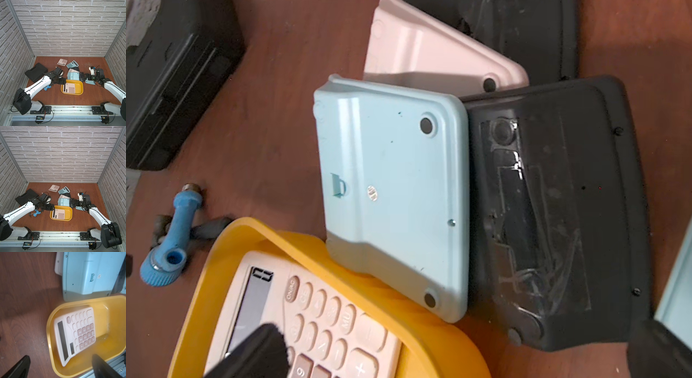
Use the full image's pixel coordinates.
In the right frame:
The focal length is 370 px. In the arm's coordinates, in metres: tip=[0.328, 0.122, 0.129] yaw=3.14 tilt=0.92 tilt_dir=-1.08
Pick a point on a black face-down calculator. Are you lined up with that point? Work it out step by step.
Black face-down calculator: pixel (556, 210)
Spot straight below the gripper: (564, 310)
Offset right in the image ≈ 0.003 m
Offset up in the image ≈ 0.040 m
Image right, in the arm's axes = (cos(yaw), sin(yaw)) = (cos(3.14), sin(3.14)) = (-1.000, 0.002)
Image up, in the arm's axes = (-sin(yaw), cos(yaw)) = (-0.002, -1.000)
Move = offset right × image right + offset up × image up = 0.003 × (-1.000, 0.002) + 0.040 × (-0.002, -1.000) = (-0.003, -0.040) m
Goal = tip + move = (0.328, 0.122) + (-0.003, -0.040) = (0.325, 0.082) m
Length of the move = √((-0.003)² + (-0.040)²) = 0.040 m
Lined up (within 0.02 m)? 0.040 ≥ 0.02, so no
